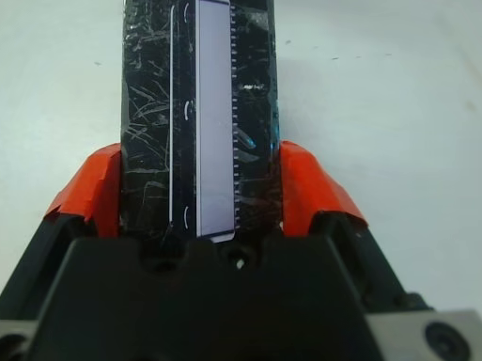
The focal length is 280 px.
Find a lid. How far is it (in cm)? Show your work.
Position in the image: (198, 108)
Endpoints: (122, 101), (276, 101)
Size in pixels = 276 - 122 = 154 px
Real size ≈ 6.0 cm
Distance = focal length * real size / size in pixels = 280 * 6.0 / 154 = 10.9 cm
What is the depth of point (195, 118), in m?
0.11
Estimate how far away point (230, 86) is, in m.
0.11
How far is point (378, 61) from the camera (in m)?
0.19
